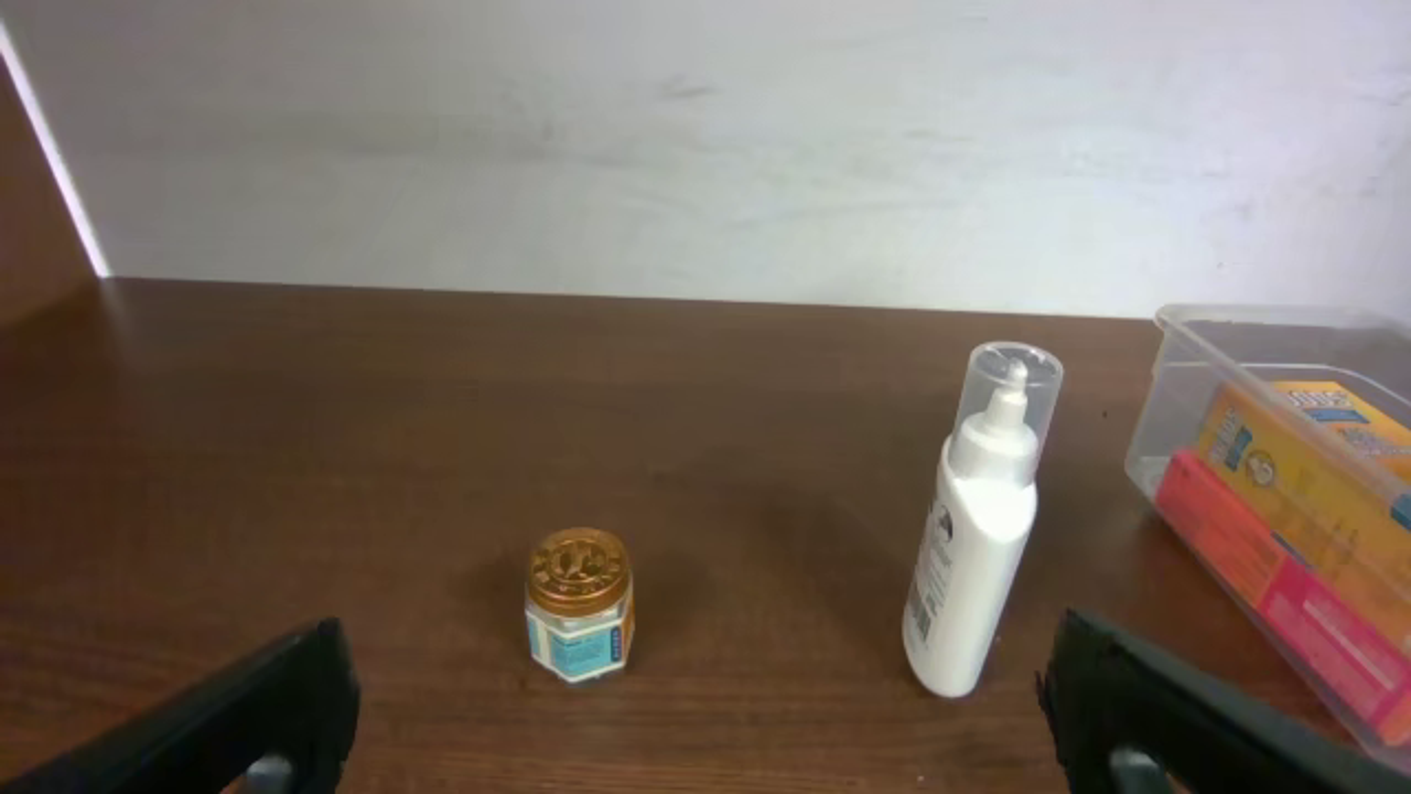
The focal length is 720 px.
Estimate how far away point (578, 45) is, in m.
0.540
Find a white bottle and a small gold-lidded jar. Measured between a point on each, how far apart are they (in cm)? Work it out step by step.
White bottle: pixel (986, 499), depth ≈ 23.8 cm
Small gold-lidded jar: pixel (580, 620), depth ≈ 26.7 cm
Gap in the image plane ≈ 14.9 cm
Depth gap = 26.7 - 23.8 = 2.9 cm
Distance = sqrt(gap in the image plane^2 + depth gap^2) = sqrt(14.9^2 + 2.9^2) = 15.2 cm
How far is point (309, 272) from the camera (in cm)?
64.3
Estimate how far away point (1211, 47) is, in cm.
52.1
